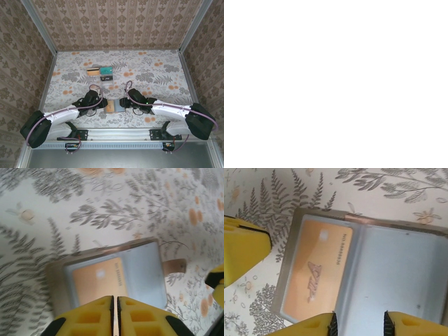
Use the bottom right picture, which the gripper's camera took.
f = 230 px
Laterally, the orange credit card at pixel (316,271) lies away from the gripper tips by 36 mm to the left.
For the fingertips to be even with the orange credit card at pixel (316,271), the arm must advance 90 mm.
